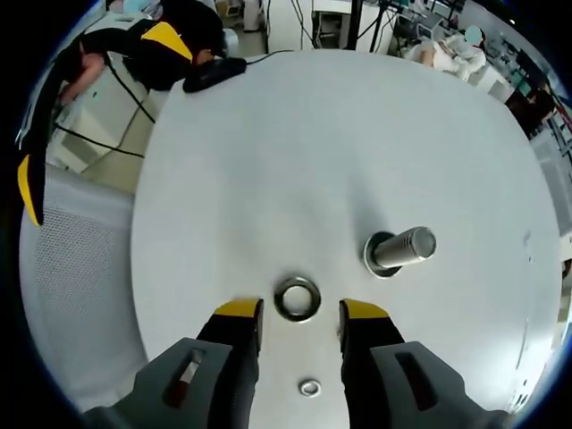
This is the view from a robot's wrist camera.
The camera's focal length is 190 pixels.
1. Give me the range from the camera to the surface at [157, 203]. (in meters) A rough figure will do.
0.17
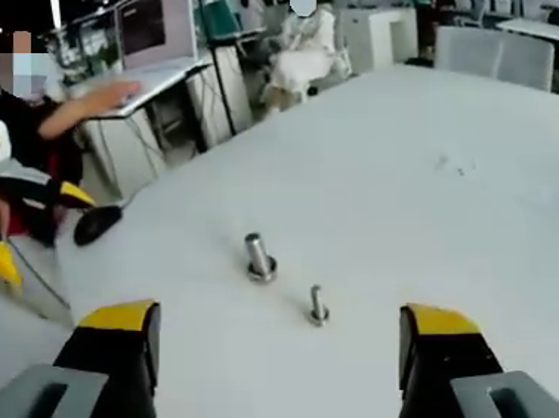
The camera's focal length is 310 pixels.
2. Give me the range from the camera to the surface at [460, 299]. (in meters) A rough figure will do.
0.29
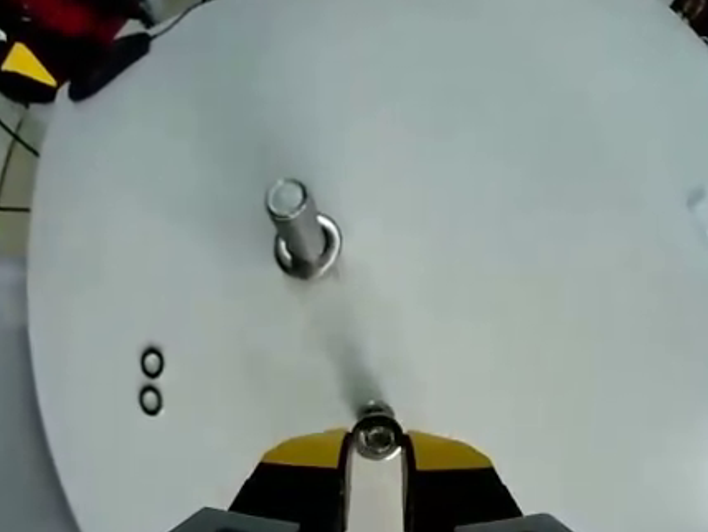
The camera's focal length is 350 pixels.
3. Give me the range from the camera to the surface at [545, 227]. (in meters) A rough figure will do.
0.20
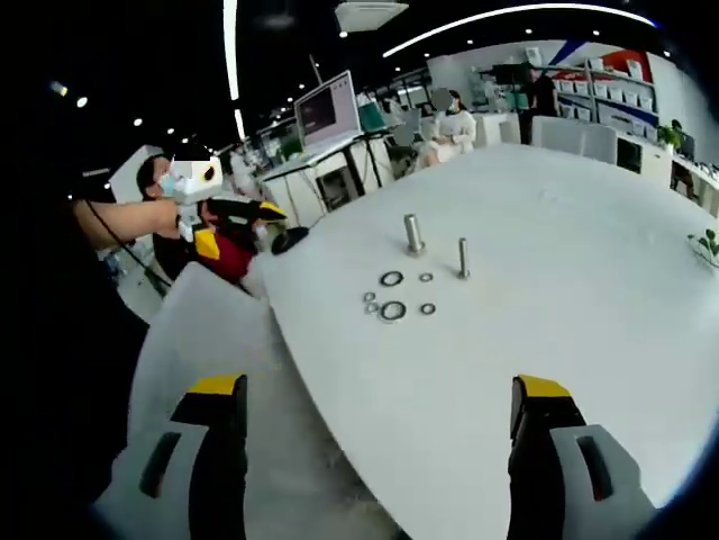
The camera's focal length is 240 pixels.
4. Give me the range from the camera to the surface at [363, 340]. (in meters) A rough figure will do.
0.29
